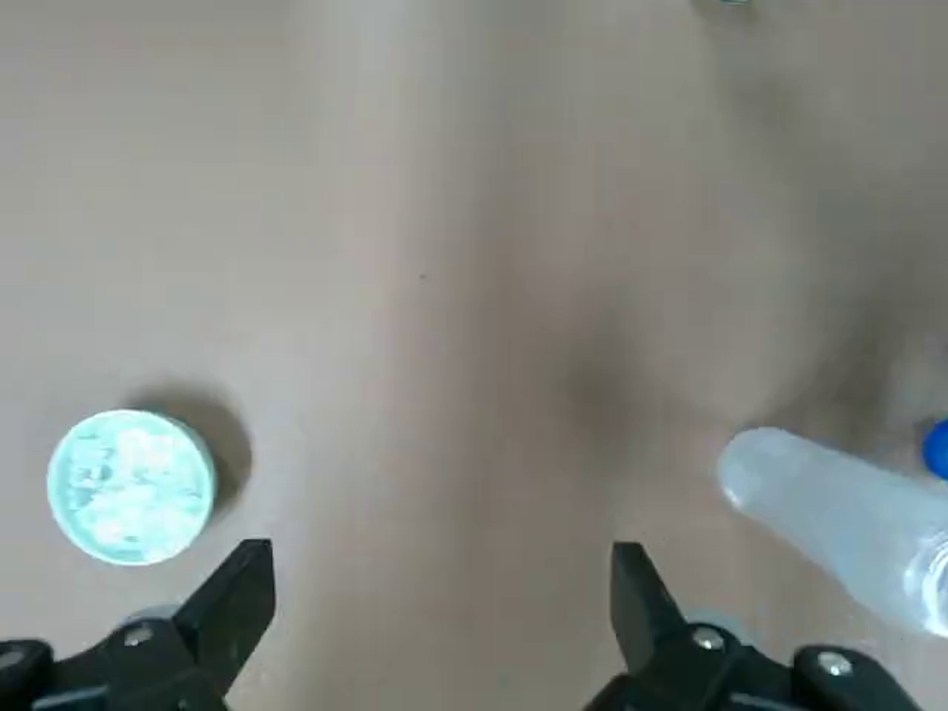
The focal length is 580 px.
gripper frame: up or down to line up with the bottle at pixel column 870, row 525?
The gripper should go down.
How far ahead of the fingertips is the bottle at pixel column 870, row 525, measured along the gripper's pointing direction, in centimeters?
Around 19.5 centimeters to go.
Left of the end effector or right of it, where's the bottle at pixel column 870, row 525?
Right!
